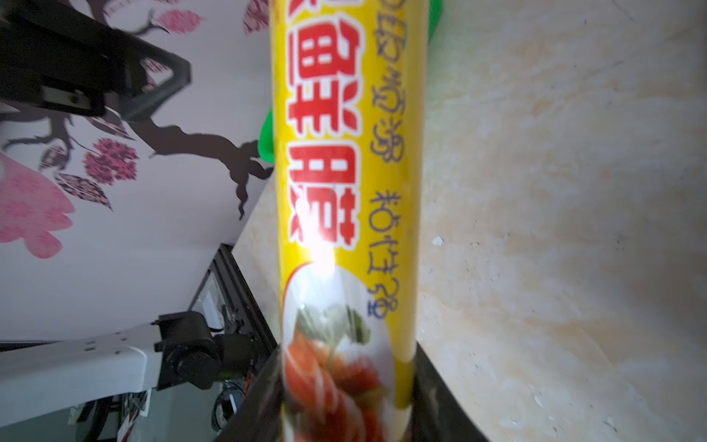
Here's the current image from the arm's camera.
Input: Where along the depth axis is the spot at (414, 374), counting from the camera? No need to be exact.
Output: 7 cm.
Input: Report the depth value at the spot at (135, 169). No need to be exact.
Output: 51 cm.
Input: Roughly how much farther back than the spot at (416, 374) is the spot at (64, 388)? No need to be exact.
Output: 19 cm.
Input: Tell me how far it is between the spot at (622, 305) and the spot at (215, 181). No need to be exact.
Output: 68 cm.
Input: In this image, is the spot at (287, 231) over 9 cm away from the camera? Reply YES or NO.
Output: NO.
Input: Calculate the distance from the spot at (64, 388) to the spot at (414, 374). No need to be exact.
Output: 39 cm.
